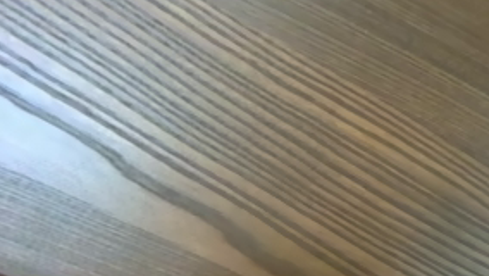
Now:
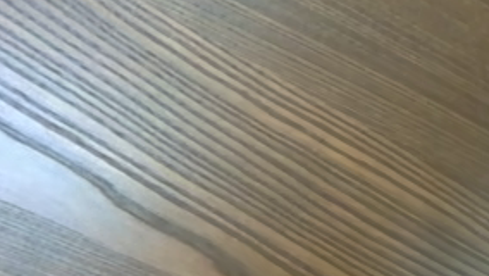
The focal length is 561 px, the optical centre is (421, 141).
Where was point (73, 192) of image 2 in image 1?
[81, 162]
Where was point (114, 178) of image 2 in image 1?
[123, 149]
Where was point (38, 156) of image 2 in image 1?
[46, 126]
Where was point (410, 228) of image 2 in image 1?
[421, 201]
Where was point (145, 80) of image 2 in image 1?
[153, 49]
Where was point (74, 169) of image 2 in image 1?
[83, 140]
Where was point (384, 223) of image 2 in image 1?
[395, 195]
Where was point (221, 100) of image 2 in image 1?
[229, 70]
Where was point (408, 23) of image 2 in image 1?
out of view
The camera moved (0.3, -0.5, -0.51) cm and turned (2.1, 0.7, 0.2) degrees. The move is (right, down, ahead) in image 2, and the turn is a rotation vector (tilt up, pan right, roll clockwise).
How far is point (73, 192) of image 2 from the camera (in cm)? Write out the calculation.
Same point in image 1: (81, 162)
Lens distortion: small
With the camera's turn undone = (81, 162) rotated by (-2.1, -0.7, -0.2) degrees = (71, 184)
Shift in y = 184 - 192 = -8 px, too small to triangulate
Depth ≈ 33.8 cm
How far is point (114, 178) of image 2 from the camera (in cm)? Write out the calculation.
Same point in image 1: (123, 149)
Lens distortion: small
With the camera's turn undone = (123, 149) rotated by (-2.1, -0.7, -0.2) degrees = (114, 171)
Shift in y = 171 - 178 = -7 px, too small to triangulate
Depth ≈ 33.9 cm
